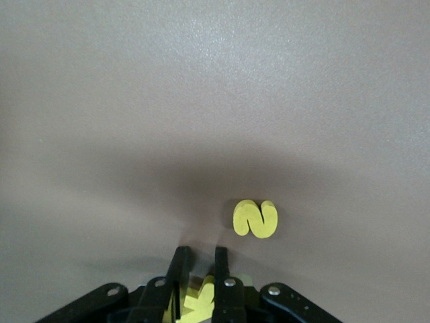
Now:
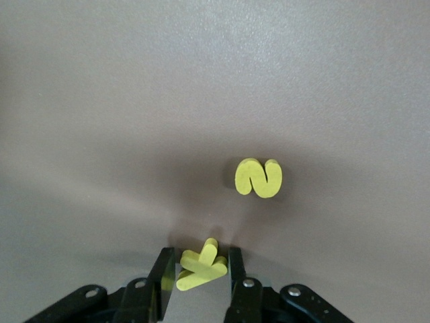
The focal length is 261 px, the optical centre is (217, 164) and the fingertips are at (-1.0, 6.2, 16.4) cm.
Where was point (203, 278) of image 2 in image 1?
[203, 316]
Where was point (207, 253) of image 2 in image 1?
[206, 291]
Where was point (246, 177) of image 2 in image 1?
[244, 219]
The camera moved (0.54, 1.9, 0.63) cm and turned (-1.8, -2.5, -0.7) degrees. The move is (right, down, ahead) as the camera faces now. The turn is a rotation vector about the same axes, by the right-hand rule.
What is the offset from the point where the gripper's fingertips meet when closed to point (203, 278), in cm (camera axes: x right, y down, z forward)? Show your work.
Match in image 1: (203, 316)
Lens distortion: small
Corrected for the turn = (203, 316) rotated by (1.8, 2.5, 0.7) degrees = (213, 305)
Parallax in y = 305 − 278 = 27 px
Pixels from centre = 305 − 164 = 141 px
Depth = (focal length × move down − pixels from centre × move ahead) / parallax = (261 × 1.9 − 141 × 0.63) / 27 = (495.9 − 88.83) / 27 = 407.07 / 27 = 15.1 cm
Right of the camera = (x − centre x) × depth / focal length = (203 − 217) × 15.1 / 261 = -0.8 cm
Down from the camera = (y − centre y) × depth / focal length = (278 − 164) × 15.1 / 261 = 6.6 cm
From the fingertips = (right, down, depth) − fingertips = (-0.8, 6.6, 15.1) − (-1.0, 6.2, 16.4) = (0.2, 0.4, -1.3) cm
Between the fingers? yes
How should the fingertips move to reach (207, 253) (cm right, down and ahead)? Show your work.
Match in image 1: (206, 291)
Lens distortion: small
Corrected for the turn = (206, 291) rotated by (1.8, 2.5, 0.7) degrees = (216, 281)
Parallax in y = 281 − 253 = 28 px
Pixels from centre = 281 − 164 = 117 px
Depth = (focal length × move down − pixels from centre × move ahead) / parallax = (261 × 1.9 − 117 × 0.63) / 28 = (495.9 − 73.71) / 28 = 422.19 / 28 = 15.1 cm
Right of the camera = (x − centre x) × depth / focal length = (207 − 217) × 15.1 / 261 = -0.6 cm
Down from the camera = (y − centre y) × depth / focal length = (253 − 164) × 15.1 / 261 = 5.1 cm
From the fingertips = (right, down, depth) − fingertips = (-0.6, 5.1, 15.1) − (-1.0, 6.2, 16.4) = (0.4, -1.1, -1.3) cm
Between the fingers? maybe
